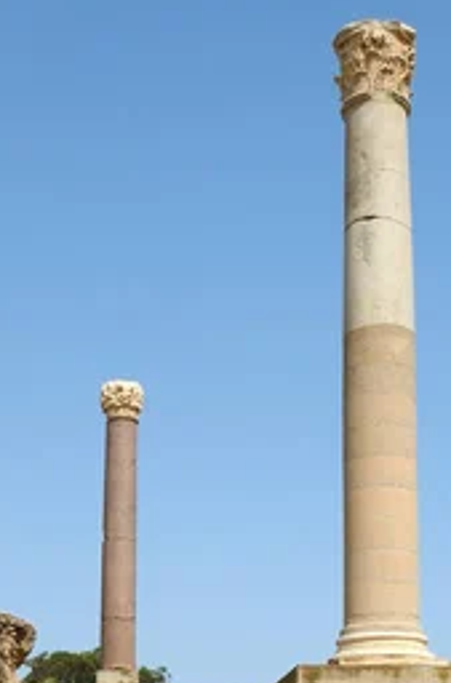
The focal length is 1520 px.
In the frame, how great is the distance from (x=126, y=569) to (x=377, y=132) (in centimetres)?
1200

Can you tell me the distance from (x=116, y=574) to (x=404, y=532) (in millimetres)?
11295

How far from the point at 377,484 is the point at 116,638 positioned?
11.5 meters

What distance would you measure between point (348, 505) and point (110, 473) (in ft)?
38.8

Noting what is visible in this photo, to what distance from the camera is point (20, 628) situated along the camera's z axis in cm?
774

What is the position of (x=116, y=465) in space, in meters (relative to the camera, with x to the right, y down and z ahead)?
(-2.07, 2.36, 28.83)

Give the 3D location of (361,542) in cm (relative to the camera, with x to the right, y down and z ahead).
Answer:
(156, 231, 1721)

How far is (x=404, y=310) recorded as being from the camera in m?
17.8

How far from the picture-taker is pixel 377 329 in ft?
57.8

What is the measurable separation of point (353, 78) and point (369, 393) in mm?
3975

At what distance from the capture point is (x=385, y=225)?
17995 millimetres

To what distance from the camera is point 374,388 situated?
57.4 feet

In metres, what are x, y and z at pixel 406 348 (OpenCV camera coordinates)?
(2.11, 0.08, 17.63)

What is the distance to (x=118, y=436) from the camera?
29.3m

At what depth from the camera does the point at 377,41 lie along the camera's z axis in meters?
18.7

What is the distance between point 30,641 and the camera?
7754 mm

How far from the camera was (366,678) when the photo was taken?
1579 centimetres
